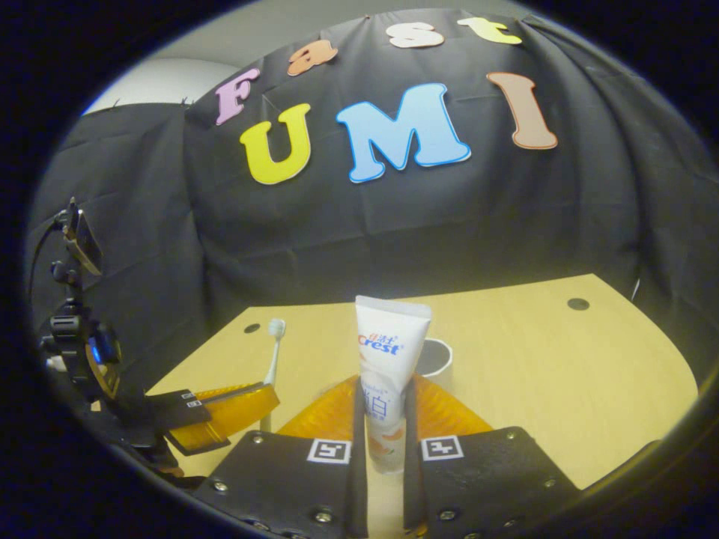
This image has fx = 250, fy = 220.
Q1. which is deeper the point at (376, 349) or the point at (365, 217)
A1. The point at (365, 217).

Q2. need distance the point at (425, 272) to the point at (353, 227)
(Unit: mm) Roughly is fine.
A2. 255 millimetres.

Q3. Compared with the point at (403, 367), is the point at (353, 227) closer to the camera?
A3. No.

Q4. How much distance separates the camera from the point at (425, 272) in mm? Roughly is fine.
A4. 655 millimetres.

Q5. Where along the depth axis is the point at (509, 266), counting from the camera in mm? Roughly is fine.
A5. 561 millimetres.

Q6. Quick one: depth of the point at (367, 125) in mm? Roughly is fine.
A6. 583 millimetres.

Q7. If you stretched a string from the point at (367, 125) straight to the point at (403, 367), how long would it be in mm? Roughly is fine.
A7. 717 millimetres.

